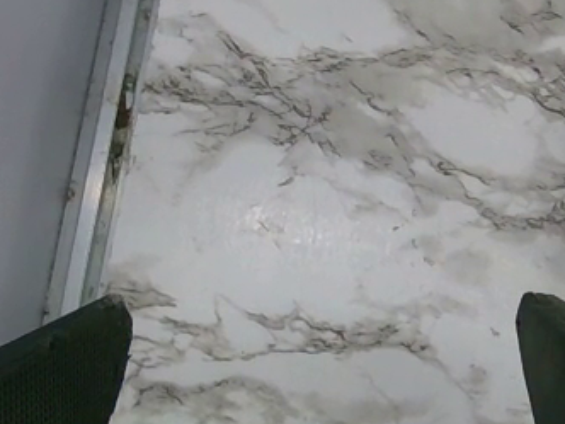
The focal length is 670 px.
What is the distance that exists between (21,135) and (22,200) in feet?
0.118

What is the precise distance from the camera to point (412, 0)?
385mm

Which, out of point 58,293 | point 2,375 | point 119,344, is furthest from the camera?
point 58,293

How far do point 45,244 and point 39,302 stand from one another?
0.034m

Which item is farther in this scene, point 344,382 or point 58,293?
point 58,293

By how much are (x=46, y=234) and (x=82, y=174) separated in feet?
0.132

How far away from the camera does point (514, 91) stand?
37.5 cm

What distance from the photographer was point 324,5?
38.9 centimetres

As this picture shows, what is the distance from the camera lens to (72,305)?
15.48 inches

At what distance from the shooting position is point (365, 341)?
14.40 inches

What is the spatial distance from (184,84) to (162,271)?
0.107 m

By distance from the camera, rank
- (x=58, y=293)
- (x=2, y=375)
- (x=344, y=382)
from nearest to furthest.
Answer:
(x=2, y=375) < (x=344, y=382) < (x=58, y=293)

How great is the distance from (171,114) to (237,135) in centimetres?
4.0

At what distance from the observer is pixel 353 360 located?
0.365 metres

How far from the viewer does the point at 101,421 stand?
136mm

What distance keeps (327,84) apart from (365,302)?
126mm

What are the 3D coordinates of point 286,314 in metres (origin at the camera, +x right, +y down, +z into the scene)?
(0.003, 0.057, 0.371)

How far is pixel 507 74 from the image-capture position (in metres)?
0.376

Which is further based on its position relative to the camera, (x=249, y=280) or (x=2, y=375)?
(x=249, y=280)

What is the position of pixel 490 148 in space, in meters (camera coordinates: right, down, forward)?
(0.119, -0.036, 0.372)

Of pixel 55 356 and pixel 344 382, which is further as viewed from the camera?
pixel 344 382

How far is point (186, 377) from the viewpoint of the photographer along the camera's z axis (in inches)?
14.63

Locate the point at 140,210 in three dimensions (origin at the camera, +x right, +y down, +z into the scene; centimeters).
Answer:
(-7.8, -0.1, 38.4)
